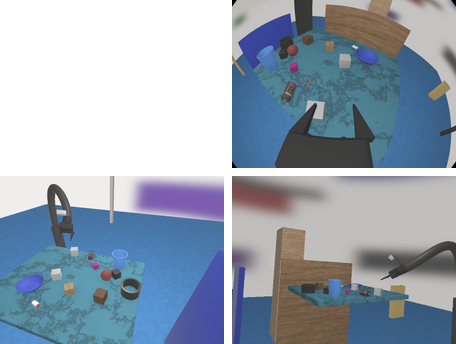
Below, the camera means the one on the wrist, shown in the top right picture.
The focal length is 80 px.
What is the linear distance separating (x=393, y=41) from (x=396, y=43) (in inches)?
1.33

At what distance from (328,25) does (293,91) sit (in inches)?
28.72

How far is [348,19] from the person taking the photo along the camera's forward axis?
0.551 m

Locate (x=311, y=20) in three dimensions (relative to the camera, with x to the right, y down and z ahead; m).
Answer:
(-0.915, -1.766, 1.751)

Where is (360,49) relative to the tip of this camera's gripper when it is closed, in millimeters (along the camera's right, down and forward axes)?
(100, -211, 254)

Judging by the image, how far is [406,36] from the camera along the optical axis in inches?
17.15

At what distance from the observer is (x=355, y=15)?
50.4 cm

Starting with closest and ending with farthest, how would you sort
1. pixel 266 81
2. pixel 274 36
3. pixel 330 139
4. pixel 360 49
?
pixel 330 139, pixel 266 81, pixel 360 49, pixel 274 36

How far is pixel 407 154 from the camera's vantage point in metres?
0.757

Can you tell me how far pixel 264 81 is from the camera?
249 mm

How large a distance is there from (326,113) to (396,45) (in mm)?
679

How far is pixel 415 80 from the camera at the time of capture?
1.776m

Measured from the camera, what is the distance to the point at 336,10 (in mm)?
519

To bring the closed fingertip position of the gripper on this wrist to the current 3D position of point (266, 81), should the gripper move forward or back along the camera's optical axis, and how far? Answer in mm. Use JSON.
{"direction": "forward", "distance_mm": 111}

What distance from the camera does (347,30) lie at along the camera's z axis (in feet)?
2.096

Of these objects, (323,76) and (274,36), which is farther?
(274,36)

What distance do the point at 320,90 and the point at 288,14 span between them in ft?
2.828

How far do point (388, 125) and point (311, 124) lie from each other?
0.237 meters

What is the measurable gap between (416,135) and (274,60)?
205.7 cm

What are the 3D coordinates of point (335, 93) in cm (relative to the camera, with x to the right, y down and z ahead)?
(-2.8, 3.1, 27.2)

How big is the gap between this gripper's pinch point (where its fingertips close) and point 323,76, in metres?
0.185

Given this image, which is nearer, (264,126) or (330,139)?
(330,139)

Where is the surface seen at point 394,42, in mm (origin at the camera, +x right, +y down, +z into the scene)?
(391, -322, 529)

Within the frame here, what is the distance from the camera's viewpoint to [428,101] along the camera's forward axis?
142.8 cm

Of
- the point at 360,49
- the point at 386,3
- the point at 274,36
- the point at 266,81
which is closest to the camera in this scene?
the point at 266,81

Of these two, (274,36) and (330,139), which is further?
(274,36)

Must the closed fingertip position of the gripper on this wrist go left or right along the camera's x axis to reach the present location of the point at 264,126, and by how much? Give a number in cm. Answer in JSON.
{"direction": "left", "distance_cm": 117.8}
